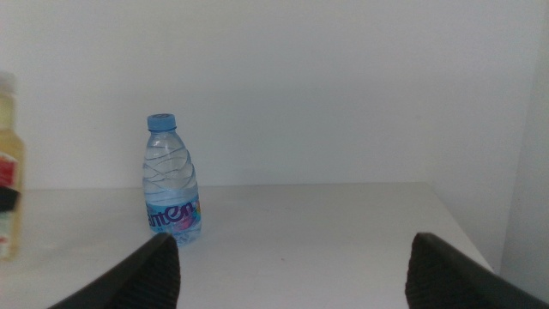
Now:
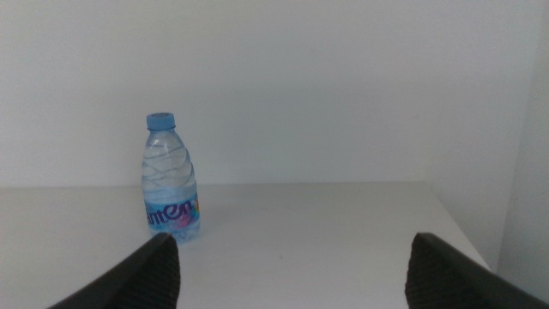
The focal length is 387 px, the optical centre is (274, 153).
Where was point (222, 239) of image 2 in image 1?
[223, 240]
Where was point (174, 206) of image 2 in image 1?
[175, 208]
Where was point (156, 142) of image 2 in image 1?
[157, 143]
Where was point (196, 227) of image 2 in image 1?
[198, 229]
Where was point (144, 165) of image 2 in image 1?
[145, 166]
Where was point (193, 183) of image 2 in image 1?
[194, 184]
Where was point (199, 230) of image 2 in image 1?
[200, 232]
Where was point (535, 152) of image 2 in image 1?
[537, 152]
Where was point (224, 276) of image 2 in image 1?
[225, 278]
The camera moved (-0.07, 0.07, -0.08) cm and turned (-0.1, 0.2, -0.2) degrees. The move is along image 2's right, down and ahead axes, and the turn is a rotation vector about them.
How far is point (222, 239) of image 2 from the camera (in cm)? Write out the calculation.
In image 1: (223, 240)
Lens distortion: small
Corrected for the turn = (223, 240) rotated by (0.1, -0.2, 0.2) degrees = (221, 239)
Shift in x = 221 − 222 = -1 px, too small to triangulate
Estimated depth ≈ 50.0 cm
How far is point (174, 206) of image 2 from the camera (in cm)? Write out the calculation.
In image 1: (175, 208)
Lens distortion: small
Corrected for the turn = (175, 208) rotated by (0.1, -0.2, 0.2) degrees = (173, 207)
Shift in x = 173 − 174 = -1 px, too small to triangulate
Estimated depth ≈ 47.1 cm
